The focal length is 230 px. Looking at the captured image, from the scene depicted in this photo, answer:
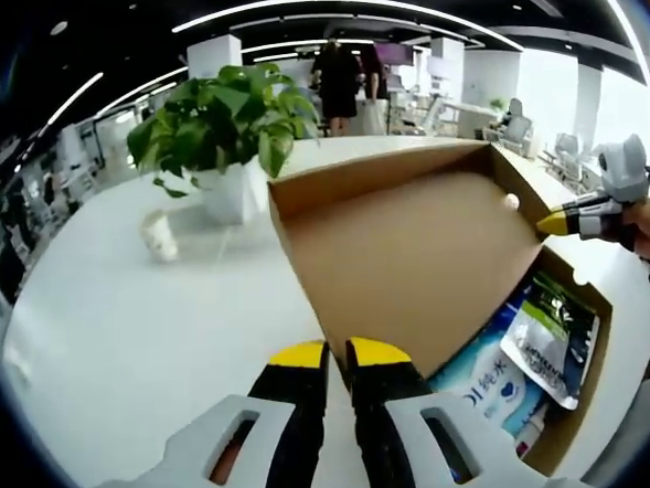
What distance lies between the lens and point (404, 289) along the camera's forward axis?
0.160 m

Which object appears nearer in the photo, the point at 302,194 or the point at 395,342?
the point at 395,342

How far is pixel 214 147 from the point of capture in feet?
1.013

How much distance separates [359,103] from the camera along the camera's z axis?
254.3 centimetres

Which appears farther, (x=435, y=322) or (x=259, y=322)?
(x=259, y=322)

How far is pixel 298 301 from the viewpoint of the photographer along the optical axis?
29.7 cm

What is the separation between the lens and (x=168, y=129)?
0.260m

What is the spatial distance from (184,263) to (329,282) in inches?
12.86

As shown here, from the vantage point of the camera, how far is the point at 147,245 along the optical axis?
34.3cm

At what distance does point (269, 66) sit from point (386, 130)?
114.60 inches

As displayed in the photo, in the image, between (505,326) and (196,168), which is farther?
(196,168)

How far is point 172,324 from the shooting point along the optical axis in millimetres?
269

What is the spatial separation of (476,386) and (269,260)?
32.2 cm

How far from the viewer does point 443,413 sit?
49mm

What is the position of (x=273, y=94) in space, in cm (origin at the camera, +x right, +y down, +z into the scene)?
(-10.1, -27.6, 36.3)

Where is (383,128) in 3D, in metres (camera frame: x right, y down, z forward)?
(0.722, -1.454, 2.631)

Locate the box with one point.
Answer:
[581, 381]

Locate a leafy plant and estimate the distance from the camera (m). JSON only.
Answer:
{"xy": [217, 124], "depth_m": 0.290}

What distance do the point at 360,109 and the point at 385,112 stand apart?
326 millimetres

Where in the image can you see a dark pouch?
[553,332]

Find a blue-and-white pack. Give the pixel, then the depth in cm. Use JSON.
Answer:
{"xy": [482, 385], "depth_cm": 14.2}
